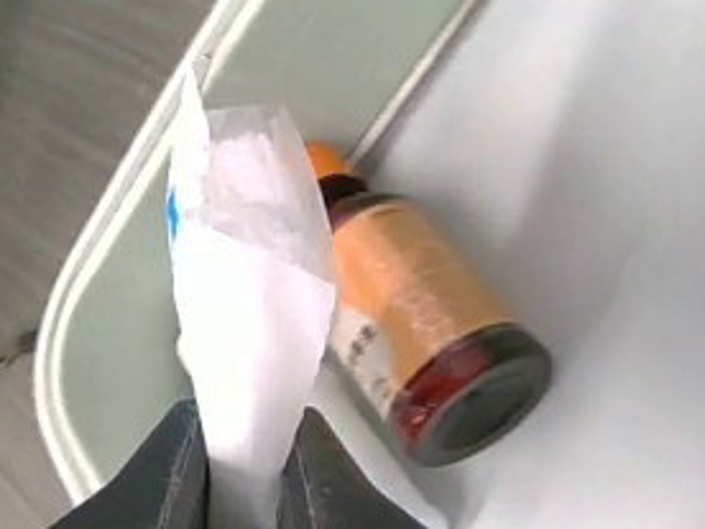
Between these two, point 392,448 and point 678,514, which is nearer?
point 678,514

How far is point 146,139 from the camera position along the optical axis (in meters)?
0.28

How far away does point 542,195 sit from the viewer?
0.939 feet

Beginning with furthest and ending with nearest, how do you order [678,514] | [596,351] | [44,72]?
[44,72], [596,351], [678,514]

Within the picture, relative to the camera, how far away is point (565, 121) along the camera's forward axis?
285 mm

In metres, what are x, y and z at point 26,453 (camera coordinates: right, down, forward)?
(-0.145, 0.084, 0.432)

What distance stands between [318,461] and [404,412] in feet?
0.45

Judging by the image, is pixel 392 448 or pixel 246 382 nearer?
pixel 246 382

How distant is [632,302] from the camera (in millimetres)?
266

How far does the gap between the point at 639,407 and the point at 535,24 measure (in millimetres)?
112

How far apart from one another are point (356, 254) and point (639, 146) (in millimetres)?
79

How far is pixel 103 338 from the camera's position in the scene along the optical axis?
0.30 m

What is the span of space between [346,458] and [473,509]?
17.5 cm

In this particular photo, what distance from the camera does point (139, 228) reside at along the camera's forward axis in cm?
28.9

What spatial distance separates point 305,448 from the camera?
0.12m

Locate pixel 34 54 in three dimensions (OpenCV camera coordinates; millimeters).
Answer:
(-155, -102, 479)

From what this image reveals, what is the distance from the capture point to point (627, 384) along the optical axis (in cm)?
26.2

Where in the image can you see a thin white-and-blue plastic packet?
(243, 228)
